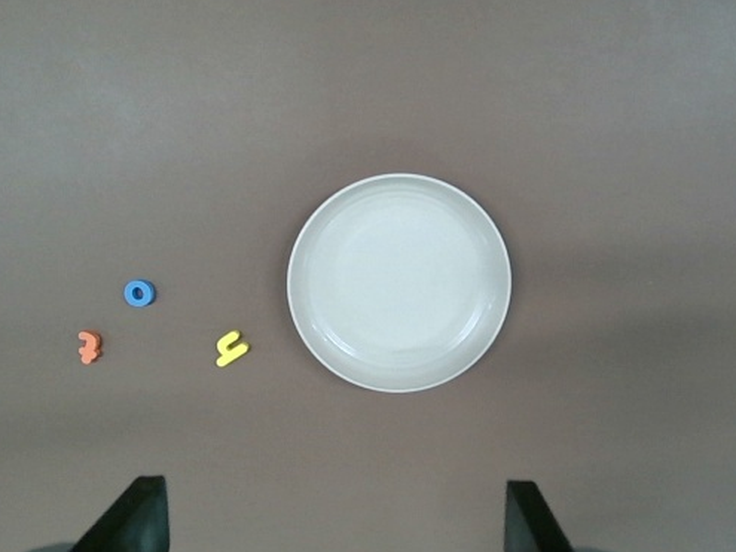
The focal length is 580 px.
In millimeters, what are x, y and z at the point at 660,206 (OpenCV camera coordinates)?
(267, -64, 518)

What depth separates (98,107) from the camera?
1.662 ft

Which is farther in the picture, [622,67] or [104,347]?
[104,347]

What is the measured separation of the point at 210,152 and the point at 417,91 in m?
0.19

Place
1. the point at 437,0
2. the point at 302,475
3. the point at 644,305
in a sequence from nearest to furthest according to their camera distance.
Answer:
the point at 437,0
the point at 644,305
the point at 302,475

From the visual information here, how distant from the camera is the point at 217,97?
50.4 cm

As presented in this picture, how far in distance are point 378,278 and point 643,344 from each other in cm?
26.2

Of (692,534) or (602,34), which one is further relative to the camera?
(692,534)

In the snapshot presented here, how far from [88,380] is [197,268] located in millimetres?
157

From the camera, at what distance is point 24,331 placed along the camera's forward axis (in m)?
0.55

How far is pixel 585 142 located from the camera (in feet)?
1.67

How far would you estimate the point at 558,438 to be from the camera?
22.13 inches

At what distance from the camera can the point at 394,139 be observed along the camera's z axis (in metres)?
0.51

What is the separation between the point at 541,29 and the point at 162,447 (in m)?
0.53

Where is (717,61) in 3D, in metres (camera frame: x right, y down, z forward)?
(0.305, -0.187, 0.494)

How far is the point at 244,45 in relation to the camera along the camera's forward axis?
1.625ft

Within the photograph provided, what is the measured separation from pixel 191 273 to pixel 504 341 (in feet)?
0.99

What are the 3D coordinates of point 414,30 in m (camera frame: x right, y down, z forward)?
(0.039, -0.209, 0.491)

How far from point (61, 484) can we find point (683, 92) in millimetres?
698

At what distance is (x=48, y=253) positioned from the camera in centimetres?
53.2

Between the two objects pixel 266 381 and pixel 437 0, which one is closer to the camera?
pixel 437 0

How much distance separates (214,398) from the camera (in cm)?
55.8

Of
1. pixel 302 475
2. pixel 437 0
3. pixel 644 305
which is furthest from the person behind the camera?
pixel 302 475
